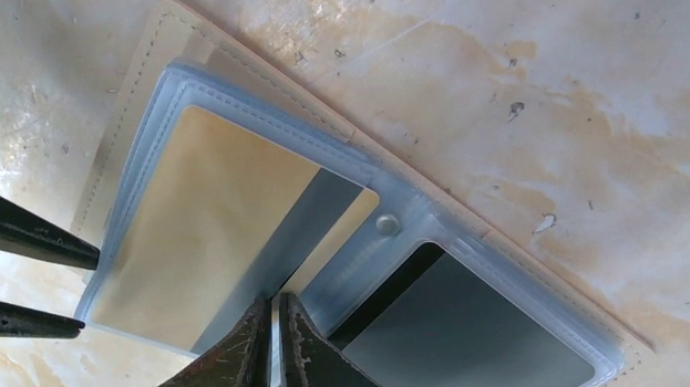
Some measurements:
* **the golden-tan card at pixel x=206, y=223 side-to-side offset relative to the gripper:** Left by 1.9 cm.
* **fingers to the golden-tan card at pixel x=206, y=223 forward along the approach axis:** 1.1 cm.
